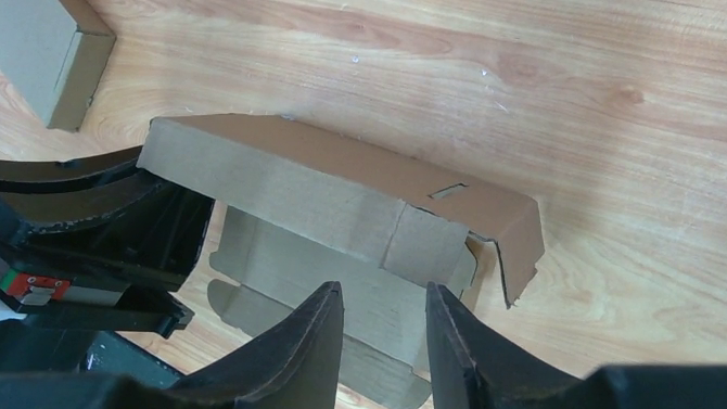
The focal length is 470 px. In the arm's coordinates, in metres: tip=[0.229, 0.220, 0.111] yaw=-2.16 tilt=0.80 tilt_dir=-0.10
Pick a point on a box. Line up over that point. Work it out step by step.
Box: pixel (43, 35)
Spot straight below the gripper: (462, 239)
Error right in the image: about -0.281 m
Error up in the image: about 0.124 m
Image right, in the arm's axes = (cos(yaw), sin(yaw)) = (cos(-2.16), sin(-2.16)) = (-0.556, -0.831)
Image up, in the arm's axes = (-sin(yaw), cos(yaw)) = (0.831, -0.556)
Move = error right * image right + error up * image up = -0.281 * (-0.556, -0.831) + 0.124 * (0.831, -0.556) = (0.259, 0.165) m
Goal = tip + move = (0.229, 0.220) + (0.259, 0.165) = (0.488, 0.385) m
Distance to move = sqrt(0.259^2 + 0.165^2) = 0.307 m
Lined up to begin with (within 0.02 m)? 0.307 >= 0.02, so no
